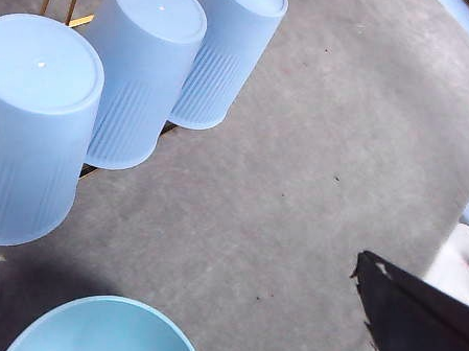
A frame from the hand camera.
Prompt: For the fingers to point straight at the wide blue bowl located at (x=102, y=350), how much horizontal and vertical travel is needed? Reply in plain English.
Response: It needs 0.048 m left and 0.137 m down.

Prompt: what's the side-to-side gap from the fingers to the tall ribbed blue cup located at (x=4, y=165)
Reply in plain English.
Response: It comes to 0.080 m left.

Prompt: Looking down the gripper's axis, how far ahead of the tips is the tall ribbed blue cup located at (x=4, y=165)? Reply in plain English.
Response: The tall ribbed blue cup located at (x=4, y=165): 0.094 m.

